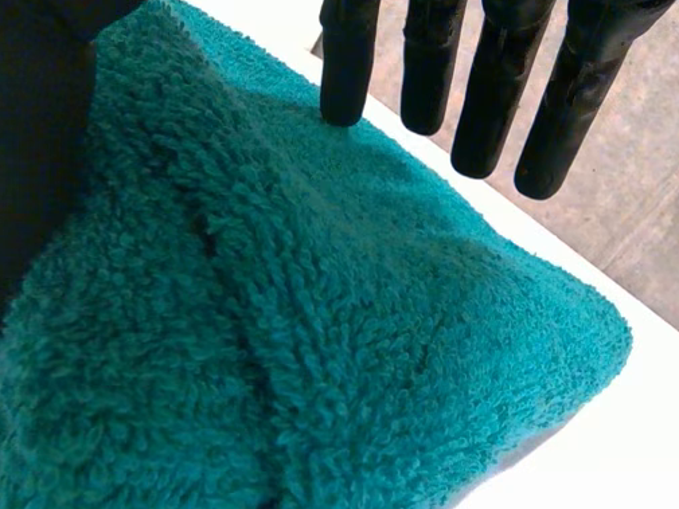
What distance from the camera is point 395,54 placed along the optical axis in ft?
2.662

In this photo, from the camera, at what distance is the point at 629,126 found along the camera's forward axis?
24.12 inches

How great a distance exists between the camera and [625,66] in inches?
24.29

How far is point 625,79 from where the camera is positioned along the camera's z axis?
0.616 metres

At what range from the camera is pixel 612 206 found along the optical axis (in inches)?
24.46

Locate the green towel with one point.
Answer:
(316, 360)

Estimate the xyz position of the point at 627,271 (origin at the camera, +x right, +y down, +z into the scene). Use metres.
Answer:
(0.332, 0.020, 0.608)

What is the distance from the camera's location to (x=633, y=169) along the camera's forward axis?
1.998 ft

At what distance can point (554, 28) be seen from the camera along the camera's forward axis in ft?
2.190

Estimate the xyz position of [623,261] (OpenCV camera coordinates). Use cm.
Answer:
(32.8, 0.8, 61.2)

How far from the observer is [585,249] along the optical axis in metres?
0.637
